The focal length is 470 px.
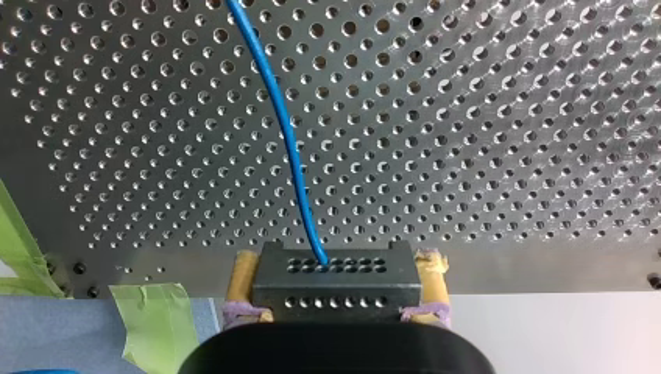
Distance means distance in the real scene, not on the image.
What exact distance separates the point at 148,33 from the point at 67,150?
117mm

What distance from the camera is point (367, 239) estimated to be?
38.6cm

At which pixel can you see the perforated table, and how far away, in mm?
[485,117], 315 mm

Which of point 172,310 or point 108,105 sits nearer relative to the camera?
point 108,105

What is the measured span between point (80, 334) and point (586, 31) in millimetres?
521

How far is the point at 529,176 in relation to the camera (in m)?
0.342

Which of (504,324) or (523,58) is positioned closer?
(523,58)

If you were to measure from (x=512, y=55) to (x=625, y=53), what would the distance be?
0.068m

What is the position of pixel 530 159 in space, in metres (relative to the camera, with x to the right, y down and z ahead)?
(0.141, -0.029, 0.334)

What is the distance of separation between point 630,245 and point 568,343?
0.468 ft

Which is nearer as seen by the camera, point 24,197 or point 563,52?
point 563,52

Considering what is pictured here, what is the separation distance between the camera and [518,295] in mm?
426

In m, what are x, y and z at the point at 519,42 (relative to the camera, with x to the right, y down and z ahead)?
(0.113, -0.095, 0.284)

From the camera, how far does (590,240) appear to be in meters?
0.375

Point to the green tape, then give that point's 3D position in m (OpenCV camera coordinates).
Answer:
(150,323), at (-0.175, 0.118, 0.453)

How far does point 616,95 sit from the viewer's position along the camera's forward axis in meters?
0.303

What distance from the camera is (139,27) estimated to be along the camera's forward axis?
0.290 metres

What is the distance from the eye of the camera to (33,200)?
375 millimetres

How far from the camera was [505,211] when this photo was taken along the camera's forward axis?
0.361m
